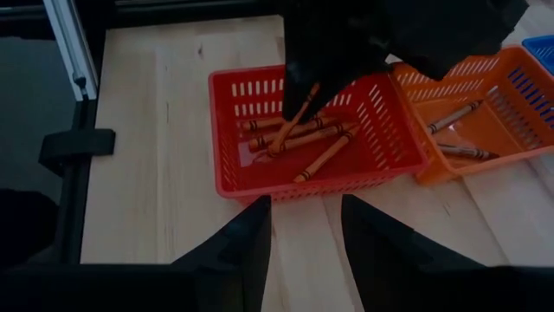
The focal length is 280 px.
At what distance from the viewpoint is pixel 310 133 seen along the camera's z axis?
0.881ft

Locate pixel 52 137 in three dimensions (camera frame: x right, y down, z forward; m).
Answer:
(-0.203, -0.017, 0.248)

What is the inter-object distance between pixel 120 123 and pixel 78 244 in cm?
11.4

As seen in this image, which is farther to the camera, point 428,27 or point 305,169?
point 305,169

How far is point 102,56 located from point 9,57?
94 millimetres

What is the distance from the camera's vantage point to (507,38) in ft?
1.20

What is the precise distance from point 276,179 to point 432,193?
0.14 meters

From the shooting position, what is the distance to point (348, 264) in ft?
0.72

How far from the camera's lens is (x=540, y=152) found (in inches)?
8.52

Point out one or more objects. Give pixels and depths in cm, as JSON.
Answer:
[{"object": "orange basket", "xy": [485, 87], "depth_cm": 30.0}, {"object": "red basket", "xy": [234, 130], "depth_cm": 26.3}]

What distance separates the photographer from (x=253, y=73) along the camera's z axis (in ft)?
0.78

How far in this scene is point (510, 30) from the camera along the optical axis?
0.14m

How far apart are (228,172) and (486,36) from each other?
177 mm

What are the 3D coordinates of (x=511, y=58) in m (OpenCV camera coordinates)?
(0.230, -0.098, 0.276)

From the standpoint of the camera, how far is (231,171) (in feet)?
0.72

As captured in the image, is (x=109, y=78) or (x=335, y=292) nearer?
(x=335, y=292)

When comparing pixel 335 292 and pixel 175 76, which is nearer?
pixel 335 292

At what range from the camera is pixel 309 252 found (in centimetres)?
22.2
